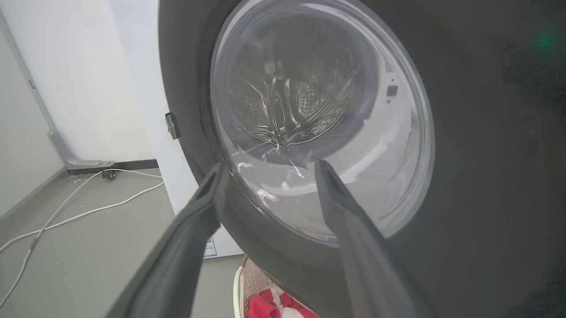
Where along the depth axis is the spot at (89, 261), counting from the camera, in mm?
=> 657 mm
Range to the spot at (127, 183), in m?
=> 1.012 m
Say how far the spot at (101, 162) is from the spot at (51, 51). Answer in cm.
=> 50.8 cm
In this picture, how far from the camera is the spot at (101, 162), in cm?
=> 103.8 cm
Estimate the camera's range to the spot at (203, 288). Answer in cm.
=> 57.4 cm
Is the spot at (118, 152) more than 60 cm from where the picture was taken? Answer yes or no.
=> yes
